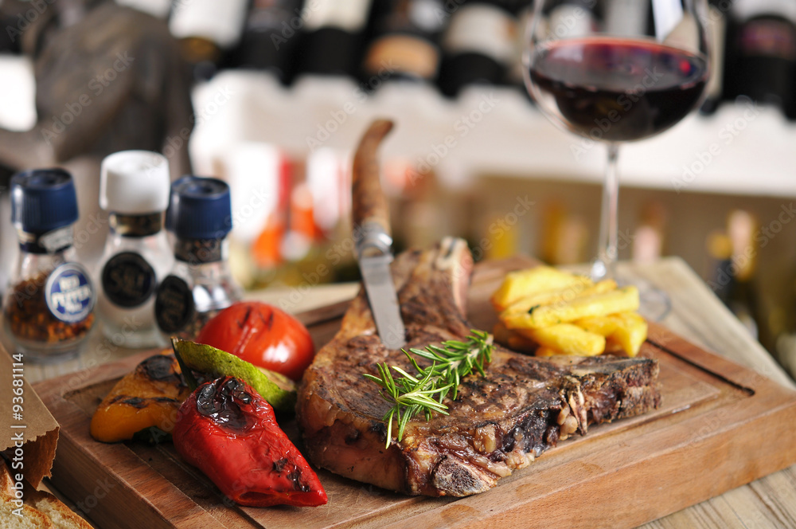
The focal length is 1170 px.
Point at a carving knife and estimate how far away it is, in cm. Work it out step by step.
Pixel: (375, 237)
Opposite edges: (370, 126), (388, 347)
Apparent span = √((388 - 370)² + (347 - 126)²) = 222 px
Real span ≈ 16.6 cm
Distance = focal length · real span / apparent span = 1170 · 16.6 / 222 = 87.5 cm
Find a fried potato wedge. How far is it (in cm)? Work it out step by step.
Pixel: (575, 310)
Opposite edges: (504, 323), (637, 295)
Apparent span = √((637 - 504)² + (323 - 295)²) = 136 px
Real span ≈ 9.4 cm
Distance = focal length · real span / apparent span = 1170 · 9.4 / 136 = 80.9 cm
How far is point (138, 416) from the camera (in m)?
0.726
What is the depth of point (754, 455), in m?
0.768
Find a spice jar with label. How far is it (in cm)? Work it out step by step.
Pixel: (133, 246)
Opposite edges: (130, 346), (136, 150)
Apparent span = √((136 - 130)² + (346 - 150)²) = 196 px
Real span ≈ 14.6 cm
Distance = focal length · real span / apparent span = 1170 · 14.6 / 196 = 87.2 cm
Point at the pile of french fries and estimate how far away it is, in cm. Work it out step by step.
Pixel: (567, 314)
Opposite edges: (493, 304), (645, 325)
Apparent span = √((645 - 493)² + (325 - 304)²) = 153 px
Real span ≈ 10.7 cm
Distance = focal length · real span / apparent span = 1170 · 10.7 / 153 = 81.8 cm
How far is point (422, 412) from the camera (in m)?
0.703
